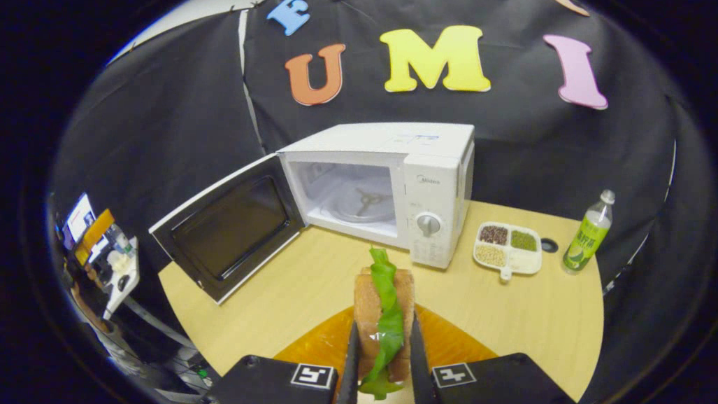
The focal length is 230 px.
Point (200, 197) — depth? Give it in millimetres. 357
depth check: point (450, 183) vs point (482, 105), which is farther point (482, 105)
which is nearer, point (555, 202) or point (531, 287) point (531, 287)
